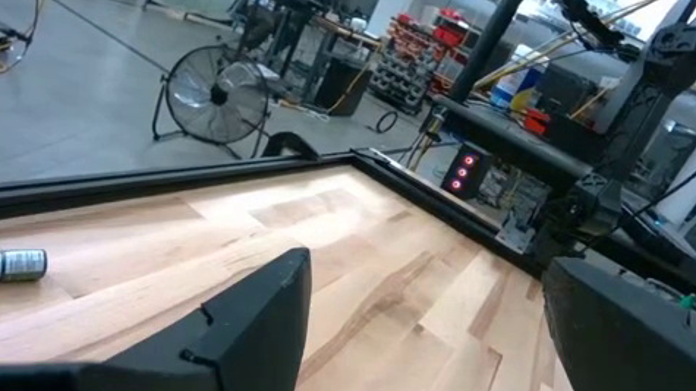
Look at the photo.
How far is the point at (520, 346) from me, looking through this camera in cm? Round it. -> approx. 51 centimeters
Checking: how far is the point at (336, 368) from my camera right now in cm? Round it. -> approx. 37 centimeters
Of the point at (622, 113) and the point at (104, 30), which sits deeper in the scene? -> the point at (104, 30)
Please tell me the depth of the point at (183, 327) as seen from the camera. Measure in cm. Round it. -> approx. 7 centimeters
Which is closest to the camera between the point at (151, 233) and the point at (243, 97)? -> the point at (151, 233)
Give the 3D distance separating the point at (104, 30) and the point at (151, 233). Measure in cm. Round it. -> approx. 387 centimeters
